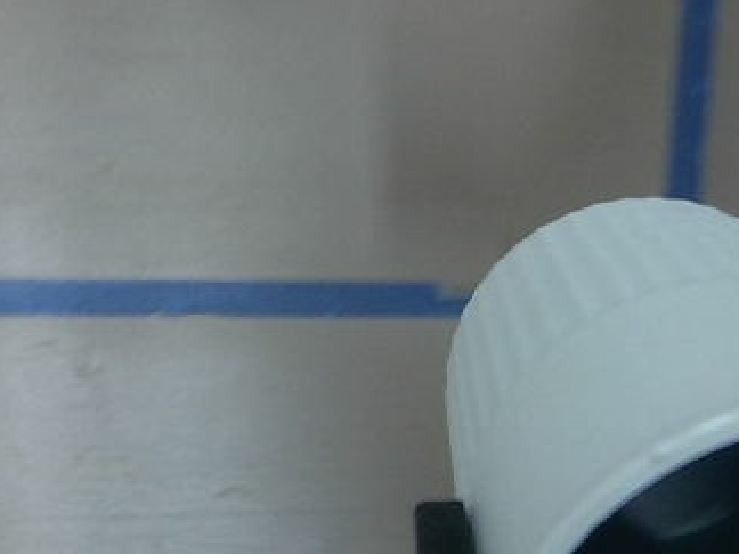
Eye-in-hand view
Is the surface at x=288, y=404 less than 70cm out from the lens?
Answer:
yes
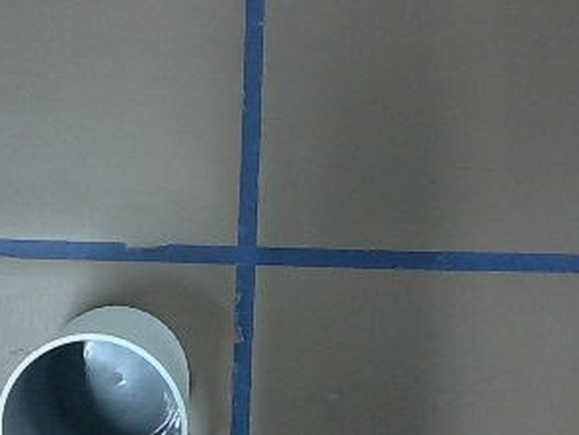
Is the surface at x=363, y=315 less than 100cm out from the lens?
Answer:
yes
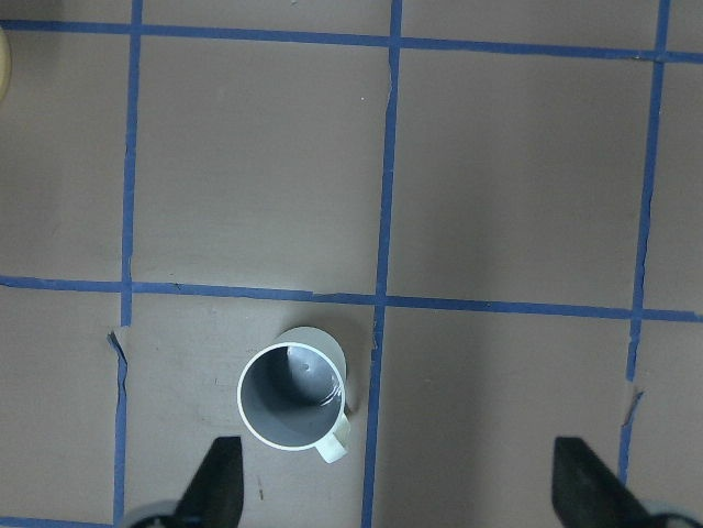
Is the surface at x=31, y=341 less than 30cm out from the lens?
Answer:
no
